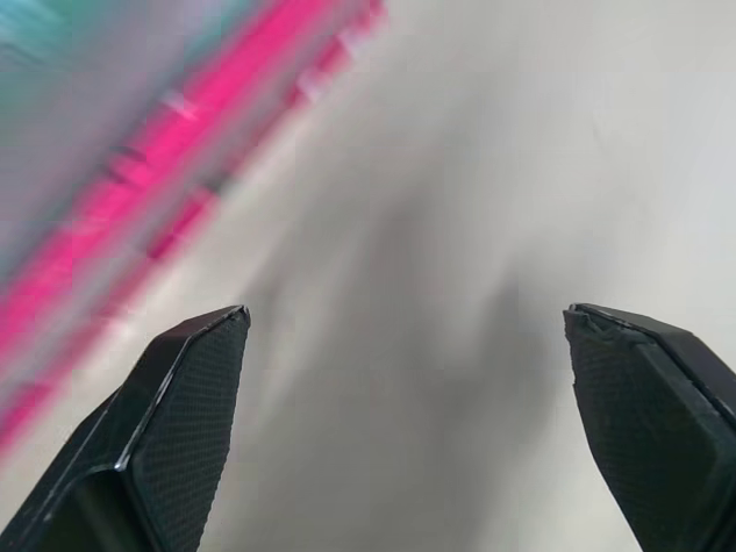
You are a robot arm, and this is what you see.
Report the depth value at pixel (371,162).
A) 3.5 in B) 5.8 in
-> B) 5.8 in
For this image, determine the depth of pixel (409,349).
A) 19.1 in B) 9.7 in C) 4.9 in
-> C) 4.9 in
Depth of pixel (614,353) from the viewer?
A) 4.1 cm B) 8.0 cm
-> B) 8.0 cm
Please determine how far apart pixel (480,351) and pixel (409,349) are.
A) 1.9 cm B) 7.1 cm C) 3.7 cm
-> A) 1.9 cm
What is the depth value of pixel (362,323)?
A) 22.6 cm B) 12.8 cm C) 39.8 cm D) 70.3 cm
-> B) 12.8 cm
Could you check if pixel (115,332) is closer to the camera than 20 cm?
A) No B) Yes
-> B) Yes
